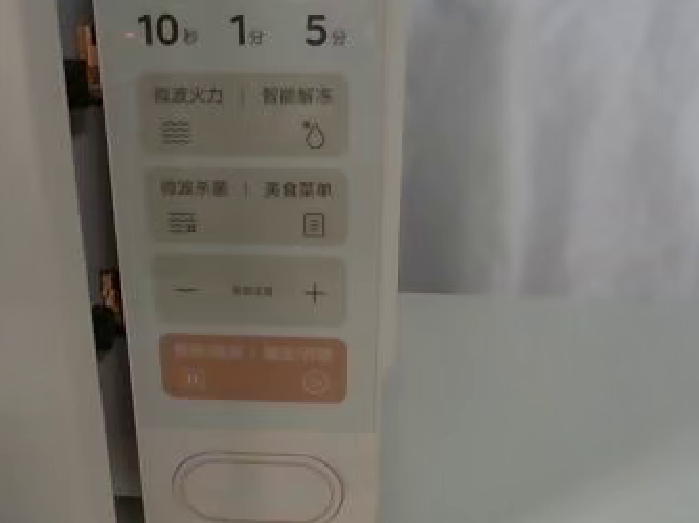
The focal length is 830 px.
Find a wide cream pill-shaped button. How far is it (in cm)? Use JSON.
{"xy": [256, 490], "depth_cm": 27.8}
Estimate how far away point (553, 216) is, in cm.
59.8
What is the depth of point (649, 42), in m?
0.545
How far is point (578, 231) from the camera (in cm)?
60.0
